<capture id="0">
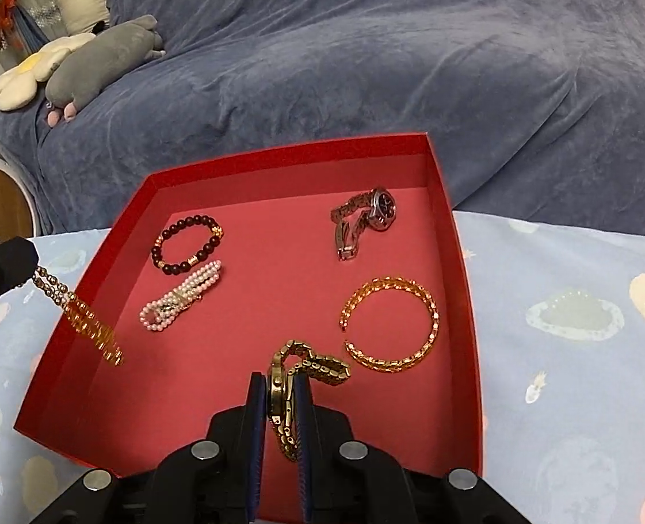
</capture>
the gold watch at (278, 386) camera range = 116 mm.
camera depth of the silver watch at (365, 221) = 253 mm.
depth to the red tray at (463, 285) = 152 mm.
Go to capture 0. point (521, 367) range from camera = 162 mm.
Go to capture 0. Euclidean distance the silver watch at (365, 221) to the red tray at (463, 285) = 114 mm.
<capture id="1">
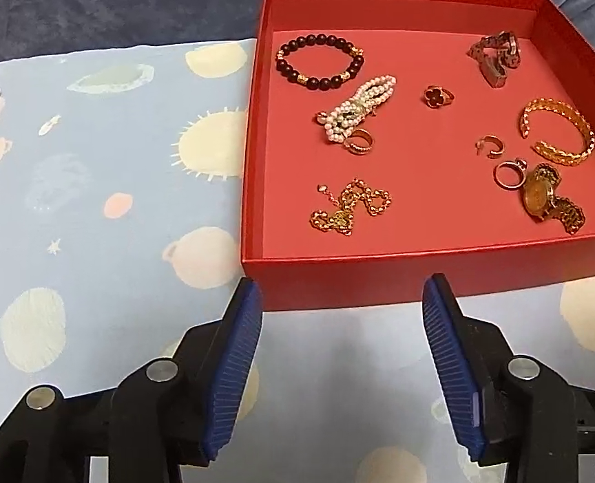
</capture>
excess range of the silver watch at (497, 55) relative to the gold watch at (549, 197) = 83 mm.
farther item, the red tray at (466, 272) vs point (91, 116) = Point (91, 116).
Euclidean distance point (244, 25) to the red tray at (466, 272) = 673 mm.
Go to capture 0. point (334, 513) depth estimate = 62 mm.
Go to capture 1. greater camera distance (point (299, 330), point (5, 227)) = Point (5, 227).
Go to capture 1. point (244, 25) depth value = 689 mm.
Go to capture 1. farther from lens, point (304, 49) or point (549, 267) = Point (304, 49).
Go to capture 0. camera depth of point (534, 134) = 533 mm.
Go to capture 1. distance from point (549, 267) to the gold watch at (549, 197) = 52 mm.
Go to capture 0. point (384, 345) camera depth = 190 mm.
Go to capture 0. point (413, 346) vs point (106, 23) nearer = Point (413, 346).
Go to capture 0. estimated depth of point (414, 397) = 167 mm.
